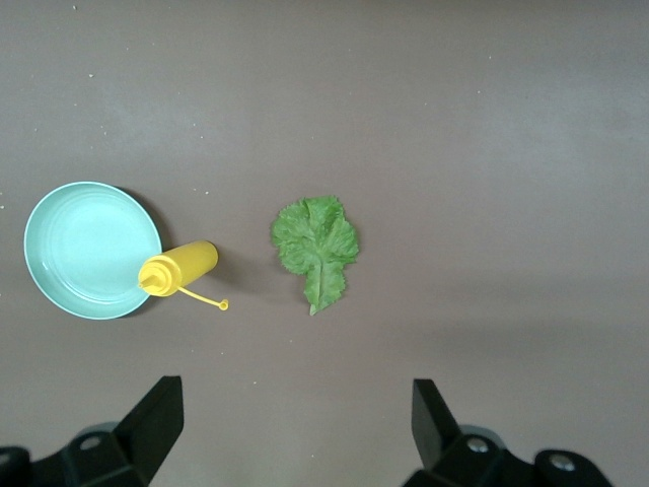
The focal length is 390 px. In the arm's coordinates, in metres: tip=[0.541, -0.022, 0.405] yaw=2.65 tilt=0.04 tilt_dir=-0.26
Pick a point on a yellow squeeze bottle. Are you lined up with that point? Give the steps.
Yellow squeeze bottle: pixel (165, 274)
Spot straight below the gripper: (326, 253)
Error right in the picture: about -0.172 m
Error up in the picture: about -0.003 m
Picture right, in the arm's axes = (cos(yaw), sin(yaw)) = (cos(2.65), sin(2.65)) = (-0.882, 0.472)
Picture up, in the arm's axes = (-sin(yaw), cos(yaw)) = (-0.472, -0.882)
Move = error right * picture right + error up * picture up = -0.172 * (-0.882, 0.472) + (-0.003) * (-0.472, -0.882) = (0.153, -0.079) m
New position = tip + move = (0.541, -0.022) + (0.153, -0.079) = (0.694, -0.101) m
Distance to move = sqrt(0.153^2 + (-0.079)^2) = 0.172 m
Lined up (within 0.02 m)? 0.172 >= 0.02, so no
